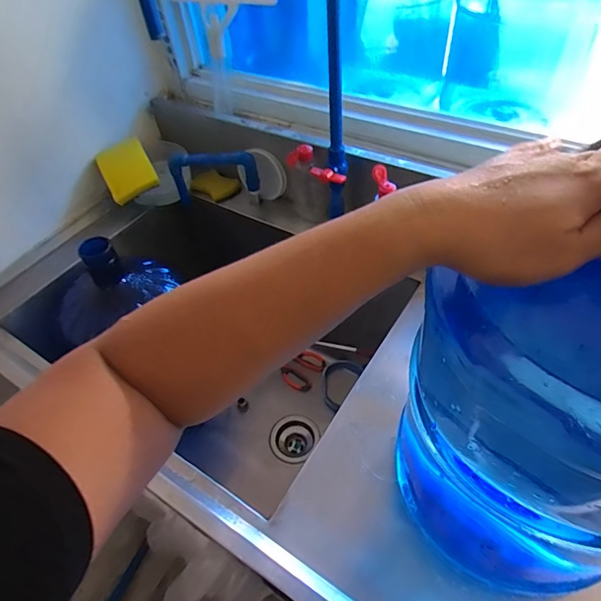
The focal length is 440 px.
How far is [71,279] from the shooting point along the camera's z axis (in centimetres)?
81.8

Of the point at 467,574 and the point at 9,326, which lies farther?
the point at 9,326

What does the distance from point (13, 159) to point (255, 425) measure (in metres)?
0.733

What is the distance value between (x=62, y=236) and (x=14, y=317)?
18.6 centimetres

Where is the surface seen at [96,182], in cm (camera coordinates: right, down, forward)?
(-42.3, -24.5, 91.6)

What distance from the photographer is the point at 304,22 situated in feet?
3.599

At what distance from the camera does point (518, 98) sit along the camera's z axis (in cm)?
82.6

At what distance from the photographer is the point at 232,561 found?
81.0 cm

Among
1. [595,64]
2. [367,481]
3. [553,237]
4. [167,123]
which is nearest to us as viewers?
[553,237]

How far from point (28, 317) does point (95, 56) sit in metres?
0.505

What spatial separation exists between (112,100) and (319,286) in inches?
36.81

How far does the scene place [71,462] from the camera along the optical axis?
21.0cm

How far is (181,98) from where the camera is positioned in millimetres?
1027

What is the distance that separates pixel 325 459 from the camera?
0.567 metres

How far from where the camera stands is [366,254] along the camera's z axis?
0.230m

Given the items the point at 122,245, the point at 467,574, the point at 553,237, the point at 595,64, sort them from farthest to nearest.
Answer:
1. the point at 122,245
2. the point at 595,64
3. the point at 467,574
4. the point at 553,237

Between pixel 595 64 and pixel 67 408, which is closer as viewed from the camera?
pixel 67 408

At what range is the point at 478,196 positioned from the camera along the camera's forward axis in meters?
0.221

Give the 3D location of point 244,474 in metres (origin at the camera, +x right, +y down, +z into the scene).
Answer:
(-0.135, 0.419, 1.063)

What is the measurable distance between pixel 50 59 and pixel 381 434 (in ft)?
2.476

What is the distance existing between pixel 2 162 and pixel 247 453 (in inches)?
30.62

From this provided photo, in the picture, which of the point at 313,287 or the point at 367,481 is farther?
the point at 367,481

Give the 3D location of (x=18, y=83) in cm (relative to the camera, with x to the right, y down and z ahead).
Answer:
(-39.5, -30.4, 61.8)
